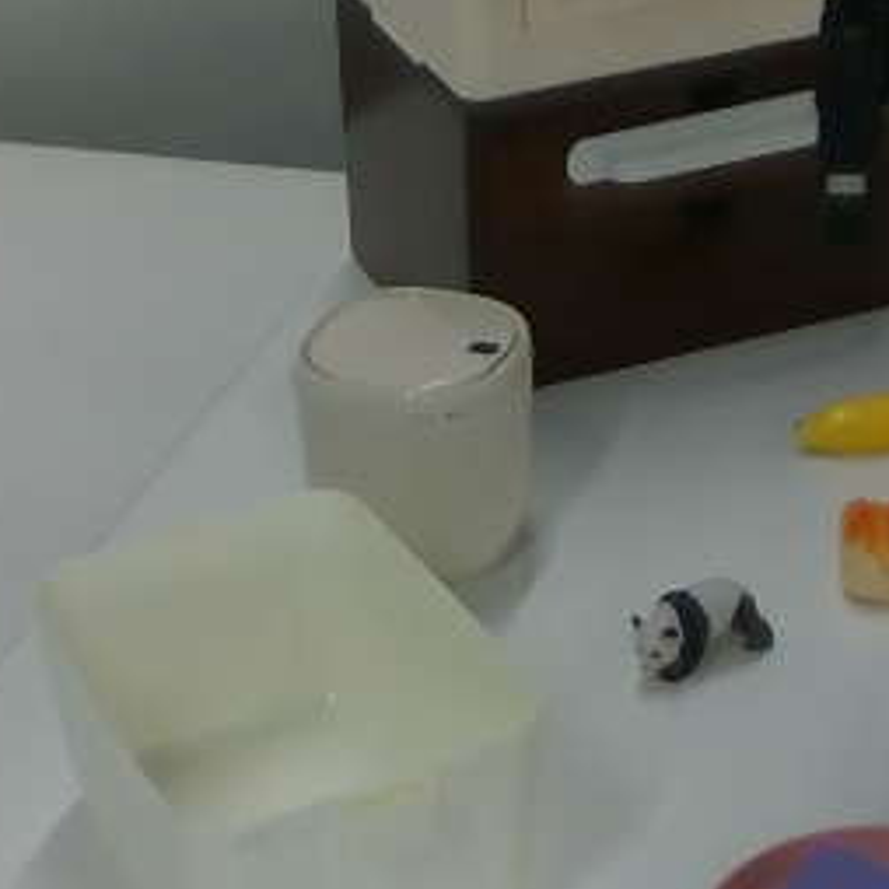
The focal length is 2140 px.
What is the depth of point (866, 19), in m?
0.94
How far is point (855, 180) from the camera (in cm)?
96.2
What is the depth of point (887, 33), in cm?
95.6
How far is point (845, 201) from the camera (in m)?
0.97
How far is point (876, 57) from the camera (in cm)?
91.6
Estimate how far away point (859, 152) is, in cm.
93.7
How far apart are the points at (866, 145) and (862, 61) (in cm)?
3.6
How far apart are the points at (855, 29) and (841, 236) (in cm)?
10.0
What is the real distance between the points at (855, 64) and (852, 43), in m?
0.009
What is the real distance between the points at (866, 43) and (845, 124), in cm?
13.8
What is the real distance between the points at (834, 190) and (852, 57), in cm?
6.7
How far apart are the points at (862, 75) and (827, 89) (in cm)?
1.6
